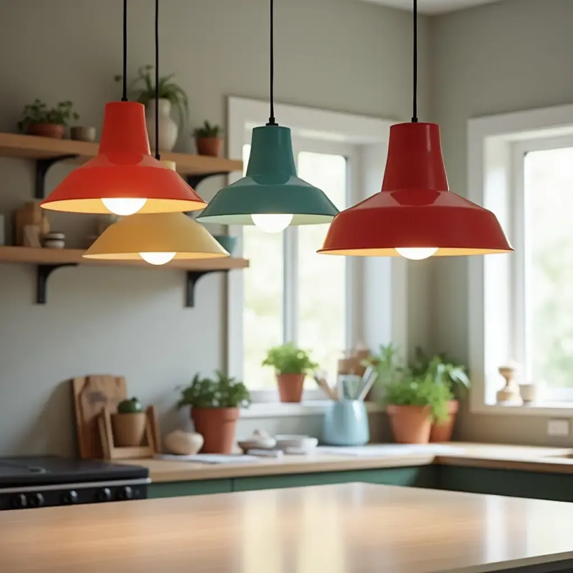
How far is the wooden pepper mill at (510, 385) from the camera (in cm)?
840.4
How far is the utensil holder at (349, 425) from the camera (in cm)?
810.5
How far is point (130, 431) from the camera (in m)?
6.964
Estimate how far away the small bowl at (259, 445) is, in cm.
736.7
